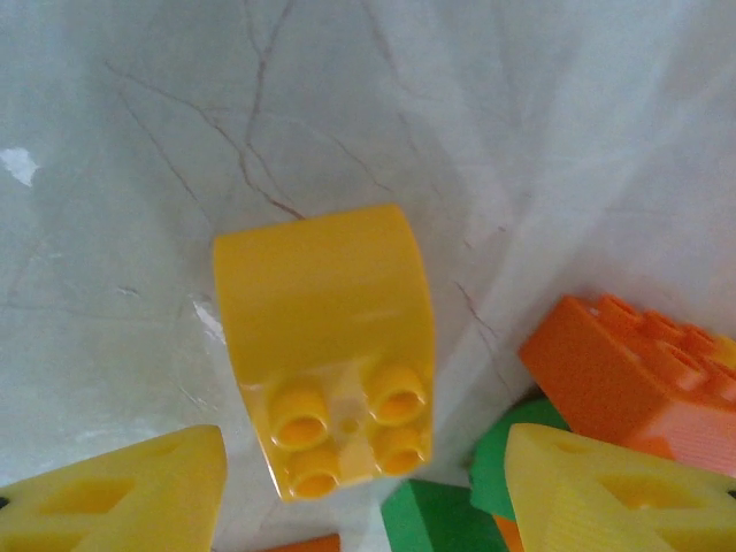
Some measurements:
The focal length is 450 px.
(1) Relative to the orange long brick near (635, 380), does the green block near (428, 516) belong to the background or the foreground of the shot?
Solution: the background
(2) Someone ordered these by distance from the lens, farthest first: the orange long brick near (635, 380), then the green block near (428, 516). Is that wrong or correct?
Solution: wrong
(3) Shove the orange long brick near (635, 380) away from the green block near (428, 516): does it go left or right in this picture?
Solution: right
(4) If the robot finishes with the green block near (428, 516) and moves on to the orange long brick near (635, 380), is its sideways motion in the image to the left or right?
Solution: right
